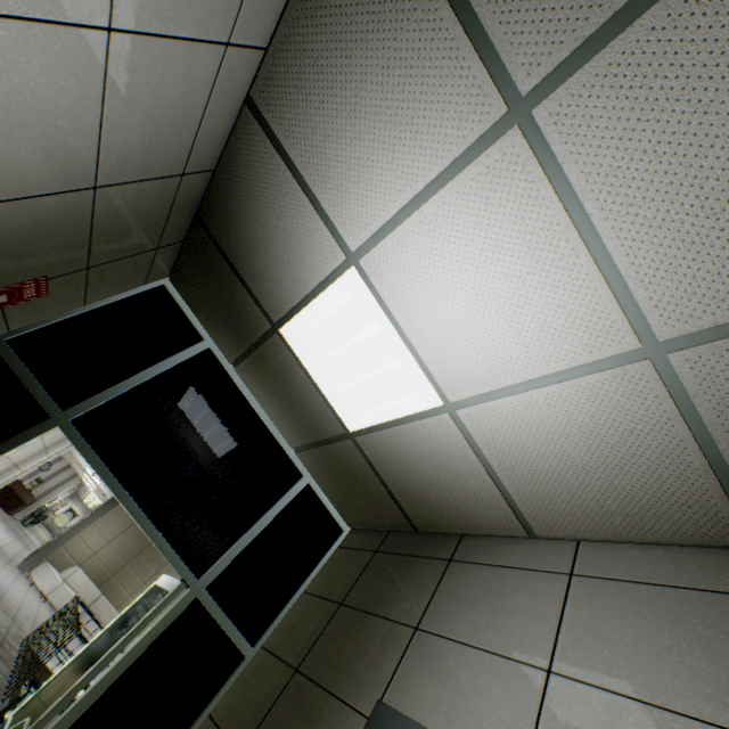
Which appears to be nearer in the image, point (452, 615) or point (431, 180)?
point (431, 180)

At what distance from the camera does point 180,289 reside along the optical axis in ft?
10.9

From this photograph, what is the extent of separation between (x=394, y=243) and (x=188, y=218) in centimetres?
172

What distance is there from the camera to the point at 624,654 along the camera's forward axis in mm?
1481

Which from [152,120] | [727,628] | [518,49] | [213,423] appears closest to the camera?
[518,49]

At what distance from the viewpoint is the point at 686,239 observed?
117cm

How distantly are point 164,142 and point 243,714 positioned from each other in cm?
348

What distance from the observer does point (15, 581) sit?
1014 centimetres

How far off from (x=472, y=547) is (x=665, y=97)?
2489 millimetres

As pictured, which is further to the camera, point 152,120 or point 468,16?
point 152,120

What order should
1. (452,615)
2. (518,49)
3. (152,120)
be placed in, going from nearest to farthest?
(518,49)
(152,120)
(452,615)

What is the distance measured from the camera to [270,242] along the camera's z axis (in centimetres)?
231

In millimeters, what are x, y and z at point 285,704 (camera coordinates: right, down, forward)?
(-492, 2113, 2266)

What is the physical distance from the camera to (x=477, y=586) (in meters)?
2.19

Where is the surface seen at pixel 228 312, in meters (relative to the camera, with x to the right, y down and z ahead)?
(-1.13, -0.43, 3.02)

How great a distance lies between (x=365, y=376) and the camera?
7.91ft

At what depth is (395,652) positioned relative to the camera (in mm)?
2125

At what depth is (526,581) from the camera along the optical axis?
2025mm

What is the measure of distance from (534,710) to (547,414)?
1223mm

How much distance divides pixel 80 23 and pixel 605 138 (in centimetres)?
173

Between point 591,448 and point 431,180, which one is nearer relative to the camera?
point 431,180

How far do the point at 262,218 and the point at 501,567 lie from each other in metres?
2.58

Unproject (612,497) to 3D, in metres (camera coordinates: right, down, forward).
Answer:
(1.21, 0.65, 1.78)
